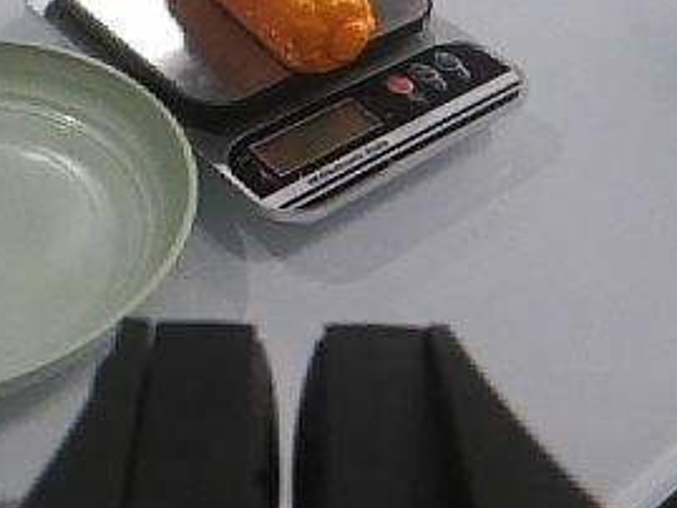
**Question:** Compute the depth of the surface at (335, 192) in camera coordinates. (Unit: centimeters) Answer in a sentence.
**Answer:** That's 47.1 centimetres.

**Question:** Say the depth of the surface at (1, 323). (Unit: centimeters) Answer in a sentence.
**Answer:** It's roughly 43.6 centimetres from the lens.

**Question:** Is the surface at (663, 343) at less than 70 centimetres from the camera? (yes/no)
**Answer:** yes

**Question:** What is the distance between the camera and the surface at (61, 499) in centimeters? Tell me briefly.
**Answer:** Maybe 8.7 centimetres.

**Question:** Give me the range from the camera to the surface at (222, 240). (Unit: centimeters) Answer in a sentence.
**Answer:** It's 48.3 centimetres away.

